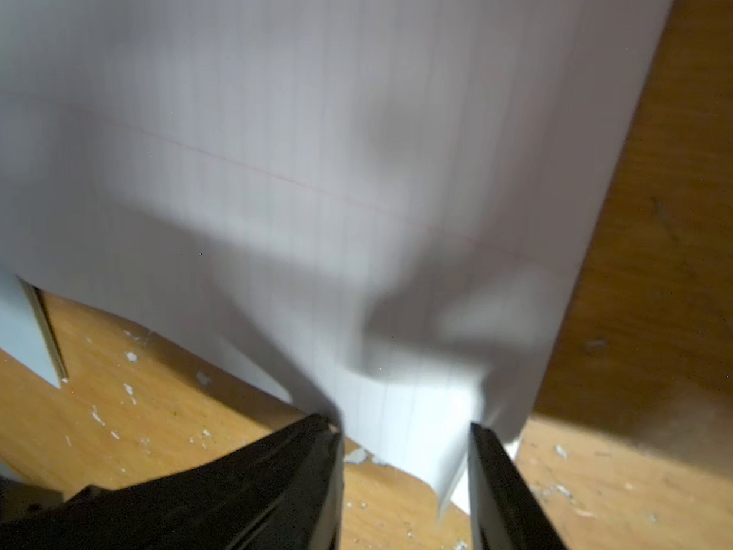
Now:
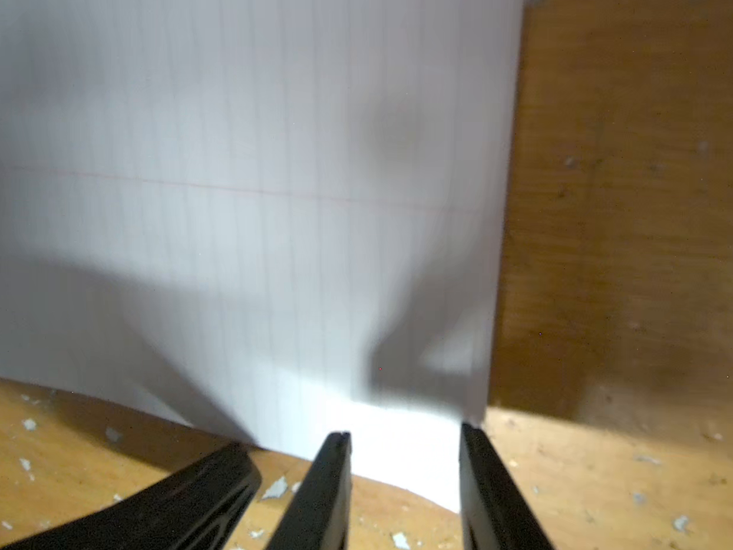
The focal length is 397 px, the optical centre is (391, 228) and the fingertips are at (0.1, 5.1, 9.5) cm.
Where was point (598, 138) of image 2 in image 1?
out of view
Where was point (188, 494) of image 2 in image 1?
[275, 462]
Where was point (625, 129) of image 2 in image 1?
out of view
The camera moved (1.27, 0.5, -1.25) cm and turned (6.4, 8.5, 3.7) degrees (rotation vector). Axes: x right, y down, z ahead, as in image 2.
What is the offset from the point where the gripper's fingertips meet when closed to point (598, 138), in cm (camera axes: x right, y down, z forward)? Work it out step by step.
In image 1: out of view, so can't triangulate
Depth by eye ≈ 8.0 cm
Right of the camera = (x − centre x) × depth ÷ focal length = (598 − 391) × 8.0 ÷ 397 = 4.2 cm
Down from the camera = (y − centre y) × depth ÷ focal length = (138 − 228) × 8.0 ÷ 397 = -1.8 cm
From the fingertips = (right, down, depth) − fingertips = (4.2, -1.8, 8.0) − (0.1, 5.1, 9.5) = (4.1, -6.9, -1.5) cm
Between the fingers? no
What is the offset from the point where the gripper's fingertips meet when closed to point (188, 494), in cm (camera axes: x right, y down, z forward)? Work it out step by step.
In image 1: (275, 462)
Lens distortion: small
With the camera's turn undone = (275, 462) rotated by (-6.4, -8.5, -3.7) degrees = (215, 553)
Parallax in y = 553 − 494 = 59 px
Pixels from centre = 553 − 228 = 325 px
Depth = (focal length × move down − pixels from centre × move ahead) ÷ parallax = (397 × 0.5 − 325 × (-1.25)) ÷ 59 = (198.5 − (-406.25)) ÷ 59 = 604.75 ÷ 59 = 10.2 cm
Right of the camera ≈ -5.2 cm
Down from the camera ≈ 6.4 cm
From the fingertips = (right, down, depth) − fingertips = (-5.2, 6.4, 10.2) − (0.1, 5.1, 9.5) = (-5.3, 1.3, 0.7) cm
Between the fingers? no
